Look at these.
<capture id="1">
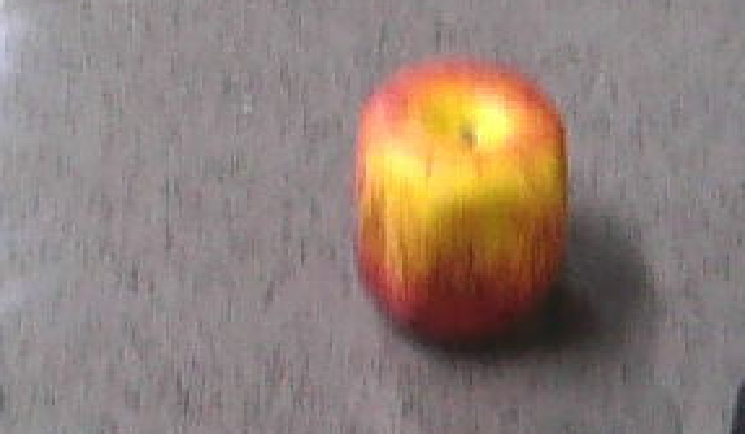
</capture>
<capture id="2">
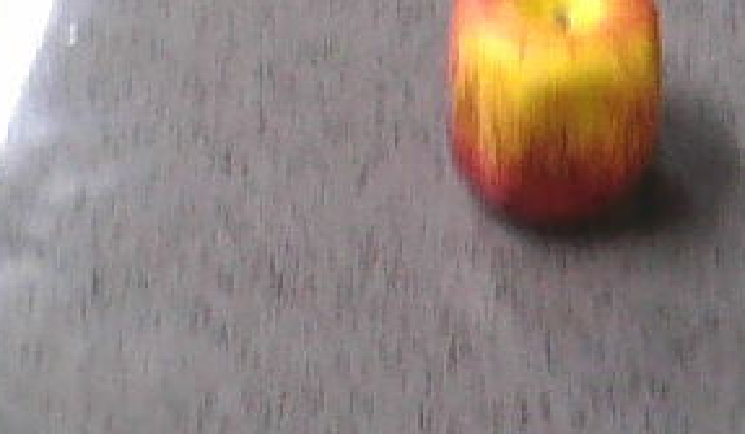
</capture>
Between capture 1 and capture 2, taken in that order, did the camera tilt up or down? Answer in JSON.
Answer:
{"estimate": "down"}
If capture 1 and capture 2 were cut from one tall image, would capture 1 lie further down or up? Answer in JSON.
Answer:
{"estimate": "up"}
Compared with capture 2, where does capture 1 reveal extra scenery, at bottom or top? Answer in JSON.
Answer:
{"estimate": "top"}
